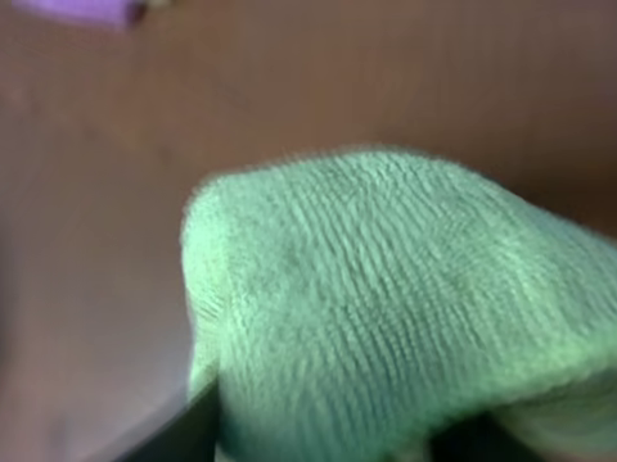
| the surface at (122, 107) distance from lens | 14.1 inches. |
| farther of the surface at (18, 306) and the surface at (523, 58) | The surface at (18, 306). |
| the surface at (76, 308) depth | 13.0 inches. |
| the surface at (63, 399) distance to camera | 12.5 inches. |
